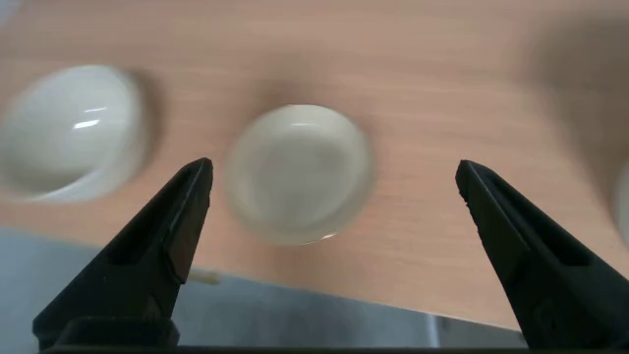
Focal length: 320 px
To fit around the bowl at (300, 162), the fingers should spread 0.152 metres.
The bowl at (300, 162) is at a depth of 0.353 metres.
